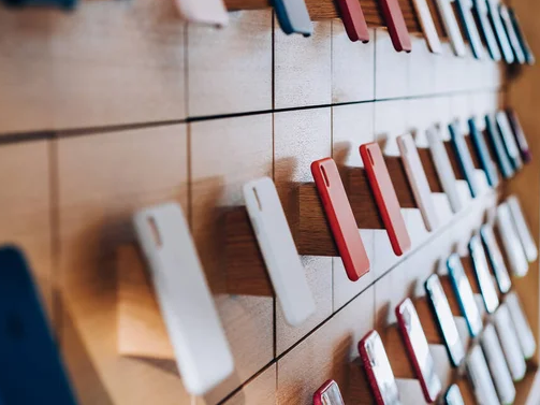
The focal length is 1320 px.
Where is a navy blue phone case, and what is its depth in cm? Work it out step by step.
Location: (464, 158)
Endpoints: (452, 124), (476, 197)
Size in the image = √((476 - 452)² + (197 - 124)²) = 77 px
Real size ≈ 11.9 cm
Depth = focal length × real size / size in the image = 1320 × 11.9 / 77 = 204.0 cm
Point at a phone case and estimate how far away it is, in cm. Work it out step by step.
Location: (184, 298)
Endpoints: (154, 207), (212, 388)
Size in the image = √((212 - 154)² + (388 - 207)²) = 190 px
Real size ≈ 16.6 cm
Depth = focal length × real size / size in the image = 1320 × 16.6 / 190 = 115.3 cm
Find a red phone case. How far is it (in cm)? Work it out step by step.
Location: (340, 218)
Endpoints: (320, 159), (361, 276)
Size in the image = √((361 - 320)² + (276 - 159)²) = 124 px
Real size ≈ 14.0 cm
Depth = focal length × real size / size in the image = 1320 × 14.0 / 124 = 149.0 cm
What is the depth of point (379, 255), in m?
1.91
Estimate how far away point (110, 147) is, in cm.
119.0
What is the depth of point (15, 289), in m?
1.04
